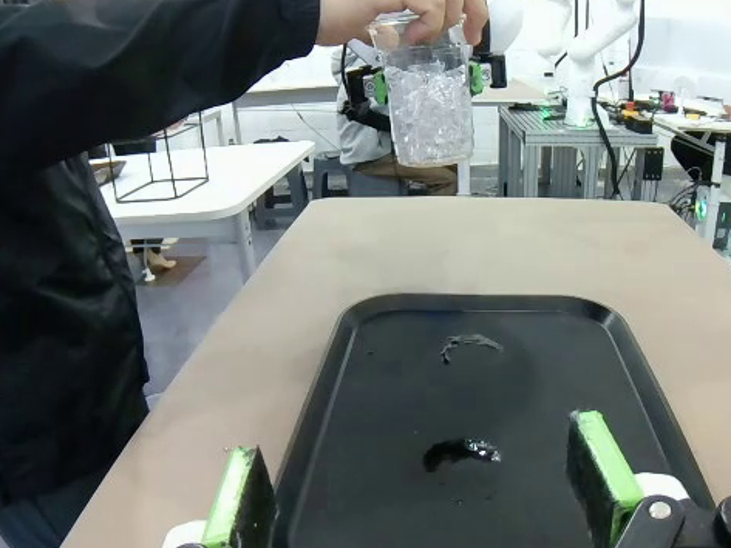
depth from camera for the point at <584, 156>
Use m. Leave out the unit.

2.32

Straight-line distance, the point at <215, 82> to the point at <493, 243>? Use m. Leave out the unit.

0.47

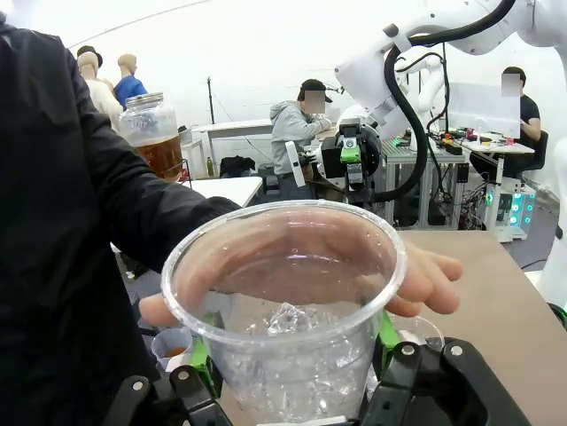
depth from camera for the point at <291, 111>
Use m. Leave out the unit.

2.37

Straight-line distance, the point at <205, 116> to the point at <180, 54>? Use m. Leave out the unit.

0.87

